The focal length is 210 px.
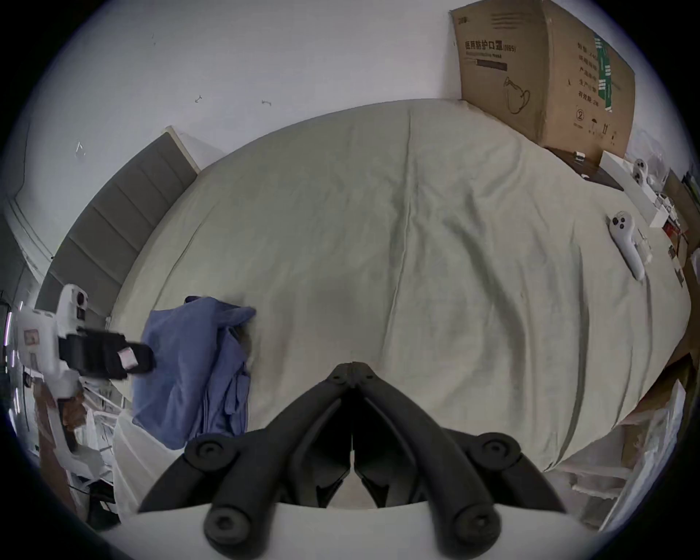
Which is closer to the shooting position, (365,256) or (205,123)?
(365,256)

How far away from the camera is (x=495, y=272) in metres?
0.186

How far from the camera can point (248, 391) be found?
0.181m

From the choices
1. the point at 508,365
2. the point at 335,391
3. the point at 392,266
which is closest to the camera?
the point at 335,391

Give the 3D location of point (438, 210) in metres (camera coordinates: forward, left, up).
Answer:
(0.252, -0.120, 0.094)

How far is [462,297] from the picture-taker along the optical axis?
0.183m

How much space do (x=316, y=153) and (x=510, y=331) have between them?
1.772 ft

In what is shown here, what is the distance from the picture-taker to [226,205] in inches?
17.39

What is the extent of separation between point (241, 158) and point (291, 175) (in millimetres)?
496

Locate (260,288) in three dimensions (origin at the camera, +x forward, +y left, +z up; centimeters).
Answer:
(25.6, 11.6, -1.0)

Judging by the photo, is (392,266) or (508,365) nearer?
(508,365)

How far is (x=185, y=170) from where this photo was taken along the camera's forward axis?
0.825 m

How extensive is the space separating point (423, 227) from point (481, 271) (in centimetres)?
9.0

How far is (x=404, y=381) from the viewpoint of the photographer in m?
0.158

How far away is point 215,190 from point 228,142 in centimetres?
60.5

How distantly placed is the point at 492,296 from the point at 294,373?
0.689ft

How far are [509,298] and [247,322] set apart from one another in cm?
29.6

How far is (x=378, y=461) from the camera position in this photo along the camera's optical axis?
0.214 feet

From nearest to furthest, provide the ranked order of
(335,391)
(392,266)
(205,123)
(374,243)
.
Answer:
(335,391)
(392,266)
(374,243)
(205,123)

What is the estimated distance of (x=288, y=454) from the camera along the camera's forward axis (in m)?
0.044

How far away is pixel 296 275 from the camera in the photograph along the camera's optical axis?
0.251 metres

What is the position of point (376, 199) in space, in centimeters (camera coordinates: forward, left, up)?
(29.4, -3.9, 12.0)
